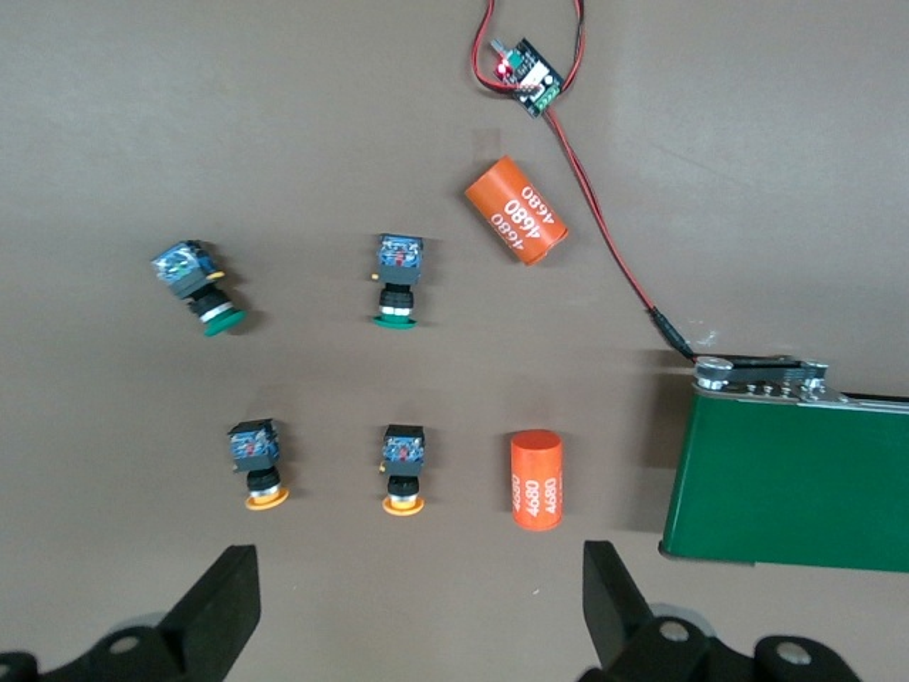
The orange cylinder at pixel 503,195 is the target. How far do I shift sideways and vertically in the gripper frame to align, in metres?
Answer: 0.044m to the right, 0.156m up
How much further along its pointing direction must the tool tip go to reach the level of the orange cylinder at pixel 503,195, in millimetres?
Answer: about 273mm
